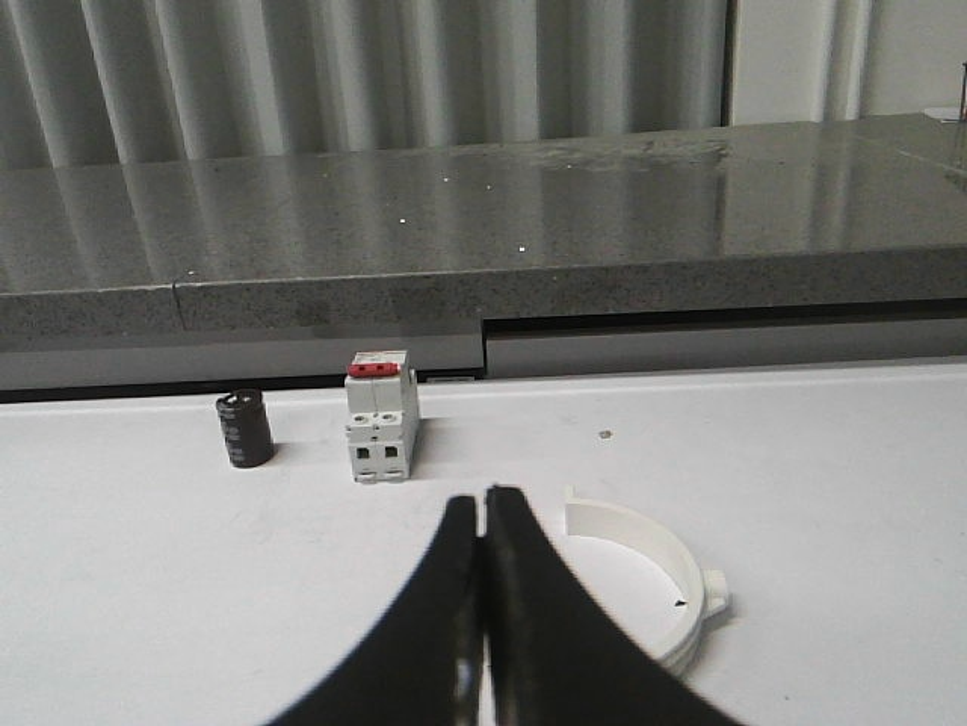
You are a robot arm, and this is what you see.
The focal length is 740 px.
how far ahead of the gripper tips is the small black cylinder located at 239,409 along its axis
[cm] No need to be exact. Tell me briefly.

The small black cylinder located at 239,409: 34 cm.

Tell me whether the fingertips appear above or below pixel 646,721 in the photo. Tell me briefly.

The fingertips appear above pixel 646,721 in the photo.

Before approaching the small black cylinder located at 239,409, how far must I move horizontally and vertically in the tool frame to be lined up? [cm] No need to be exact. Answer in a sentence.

Move 16 cm left and 14 cm down.

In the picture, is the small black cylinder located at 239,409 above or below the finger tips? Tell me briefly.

In the picture, the small black cylinder located at 239,409 is above the finger tips.

